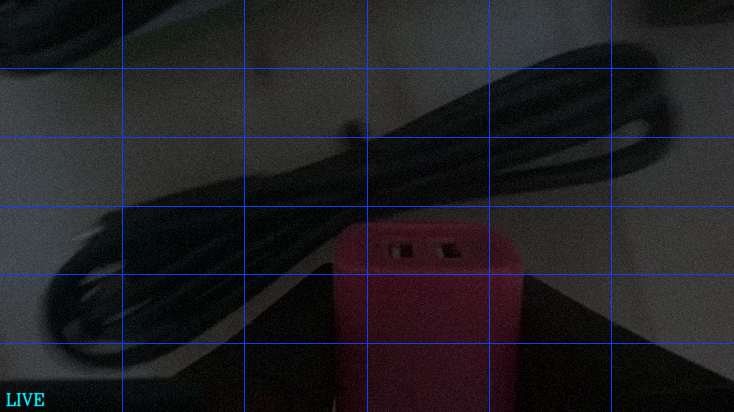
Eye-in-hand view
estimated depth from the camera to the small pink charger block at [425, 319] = 3.1 inches.
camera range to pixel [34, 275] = 5.0 inches.
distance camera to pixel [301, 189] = 4.4 inches.
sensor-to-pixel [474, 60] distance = 4.7 inches.
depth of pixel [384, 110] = 4.7 inches.
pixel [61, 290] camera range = 4.6 inches.
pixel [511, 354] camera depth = 3.2 inches.
